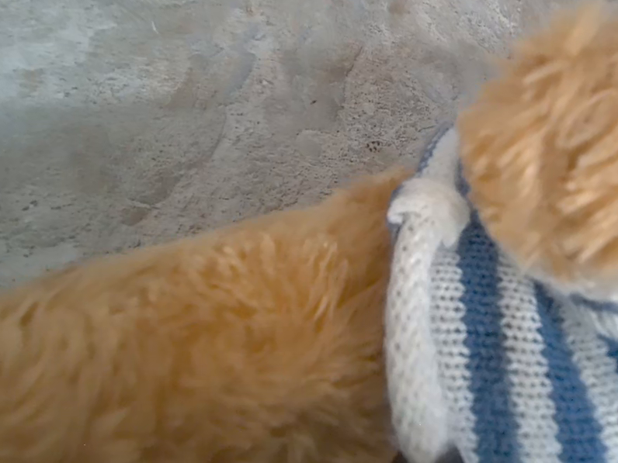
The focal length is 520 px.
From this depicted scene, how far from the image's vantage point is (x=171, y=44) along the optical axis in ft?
0.64

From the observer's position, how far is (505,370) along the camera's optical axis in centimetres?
8.2

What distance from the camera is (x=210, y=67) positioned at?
0.20m

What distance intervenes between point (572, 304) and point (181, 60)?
0.16m

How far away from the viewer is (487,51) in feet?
0.75

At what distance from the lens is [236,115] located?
0.20 metres

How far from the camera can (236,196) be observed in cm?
19.3

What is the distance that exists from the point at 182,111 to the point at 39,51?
0.04 meters

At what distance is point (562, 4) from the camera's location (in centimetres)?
24.7

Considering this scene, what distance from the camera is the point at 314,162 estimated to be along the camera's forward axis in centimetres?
20.1

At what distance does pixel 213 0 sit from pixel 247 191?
69 millimetres

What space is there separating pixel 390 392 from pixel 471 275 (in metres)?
0.02

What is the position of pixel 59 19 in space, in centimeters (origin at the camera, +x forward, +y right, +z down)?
(18.7, -7.9, -6.6)

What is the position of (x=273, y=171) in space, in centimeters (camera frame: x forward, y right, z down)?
(19.7, -1.1, -2.1)

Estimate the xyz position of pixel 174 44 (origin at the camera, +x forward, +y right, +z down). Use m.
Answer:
(0.195, -0.046, -0.063)

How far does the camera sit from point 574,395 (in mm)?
79
